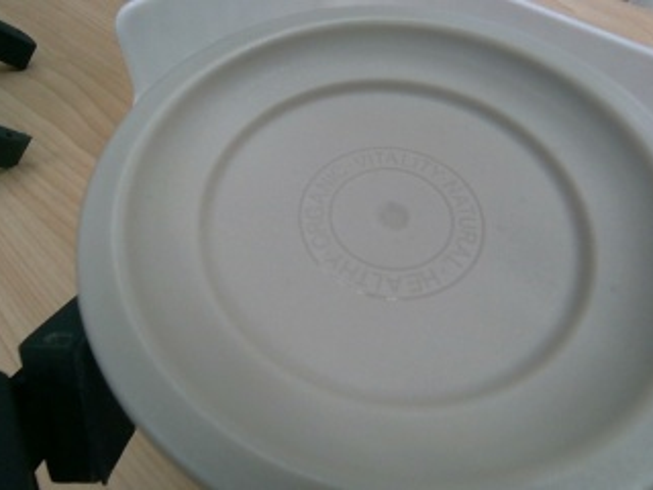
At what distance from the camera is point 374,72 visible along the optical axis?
0.304 ft

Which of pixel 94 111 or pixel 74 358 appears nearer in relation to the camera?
pixel 74 358

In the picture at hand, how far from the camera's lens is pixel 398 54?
0.094 metres

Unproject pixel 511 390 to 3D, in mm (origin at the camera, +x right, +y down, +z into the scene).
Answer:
(27, 21, 65)

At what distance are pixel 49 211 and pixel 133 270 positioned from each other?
0.672 feet

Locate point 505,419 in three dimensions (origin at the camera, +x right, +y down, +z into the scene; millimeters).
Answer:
(25, 24, 62)

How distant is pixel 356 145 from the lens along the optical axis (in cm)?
8.7

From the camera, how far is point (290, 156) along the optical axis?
0.086m

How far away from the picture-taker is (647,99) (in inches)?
7.02

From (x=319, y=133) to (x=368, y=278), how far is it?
1.24 inches

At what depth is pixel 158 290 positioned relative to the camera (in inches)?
2.67

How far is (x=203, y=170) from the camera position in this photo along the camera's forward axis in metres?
0.081

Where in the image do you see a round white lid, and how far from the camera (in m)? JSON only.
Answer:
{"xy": [403, 246], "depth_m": 0.078}

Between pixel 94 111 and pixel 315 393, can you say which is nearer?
pixel 315 393

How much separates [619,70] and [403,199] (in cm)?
15.4

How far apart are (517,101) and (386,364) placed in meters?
0.060

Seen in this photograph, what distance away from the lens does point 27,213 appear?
0.233 metres
